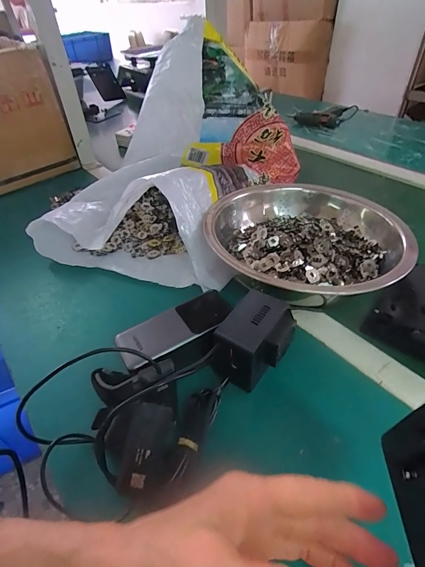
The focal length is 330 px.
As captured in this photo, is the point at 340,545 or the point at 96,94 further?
the point at 96,94

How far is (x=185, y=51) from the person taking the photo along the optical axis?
0.606 meters

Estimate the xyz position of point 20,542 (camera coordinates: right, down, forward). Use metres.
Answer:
(-0.122, 0.164, 0.201)

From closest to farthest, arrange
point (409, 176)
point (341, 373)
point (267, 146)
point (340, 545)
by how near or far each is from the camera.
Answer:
point (340, 545), point (341, 373), point (267, 146), point (409, 176)

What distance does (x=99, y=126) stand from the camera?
1.207 meters

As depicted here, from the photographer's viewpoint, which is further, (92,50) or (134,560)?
(92,50)

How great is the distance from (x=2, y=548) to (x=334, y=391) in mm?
301

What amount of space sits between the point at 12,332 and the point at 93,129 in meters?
1.052

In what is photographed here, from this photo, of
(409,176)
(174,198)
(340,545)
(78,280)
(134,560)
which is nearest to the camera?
(134,560)

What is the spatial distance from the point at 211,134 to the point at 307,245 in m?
0.364

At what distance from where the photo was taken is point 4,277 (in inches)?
20.00

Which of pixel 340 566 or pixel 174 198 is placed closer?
pixel 340 566

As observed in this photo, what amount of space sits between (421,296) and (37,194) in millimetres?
791

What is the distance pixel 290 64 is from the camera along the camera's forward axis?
89.08 inches

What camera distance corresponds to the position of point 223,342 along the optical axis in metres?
0.309

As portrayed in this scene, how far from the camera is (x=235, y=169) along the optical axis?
54.4 cm

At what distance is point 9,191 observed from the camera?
0.730 m

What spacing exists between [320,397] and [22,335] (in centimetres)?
36.9

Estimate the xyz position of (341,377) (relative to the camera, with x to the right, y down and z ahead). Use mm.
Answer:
(137, 101, 351)

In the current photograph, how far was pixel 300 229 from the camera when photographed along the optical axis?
430 millimetres

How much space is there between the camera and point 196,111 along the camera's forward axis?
26.07 inches

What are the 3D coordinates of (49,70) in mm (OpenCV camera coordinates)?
(-343, -447, 689)

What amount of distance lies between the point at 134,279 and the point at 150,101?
414mm
